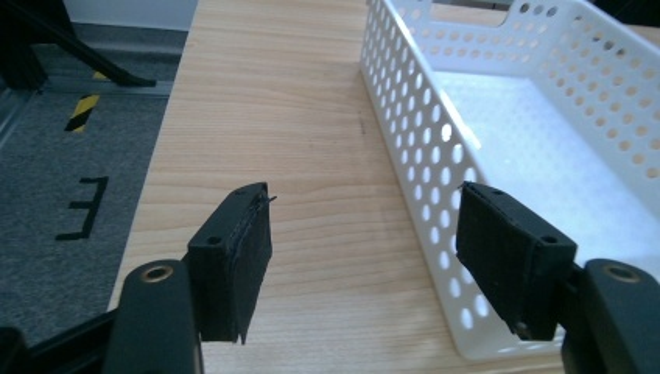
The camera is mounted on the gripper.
> Distance of pixel (x=368, y=24) from the lens? Tell me briefly.
11 inches, roughly.
> Distance between pixel (x=214, y=352) and pixel (x=368, y=290) please
Tell me briefly.
Approximately 3 inches.
> between pixel (x=604, y=267) and pixel (x=214, y=352) which is further from camera
Tell me briefly.
Pixel (x=214, y=352) is the more distant one.
> Pixel (x=438, y=56) vs pixel (x=483, y=307): is the first one farther from the camera?
Yes.
> Pixel (x=368, y=290) or pixel (x=189, y=265): which one is farther away from the camera? Tell me briefly.
Farther: pixel (x=368, y=290)
> Give me the direct distance from pixel (x=189, y=265) to pixel (x=604, y=267). Tell me briefly.
Just about 3 inches.
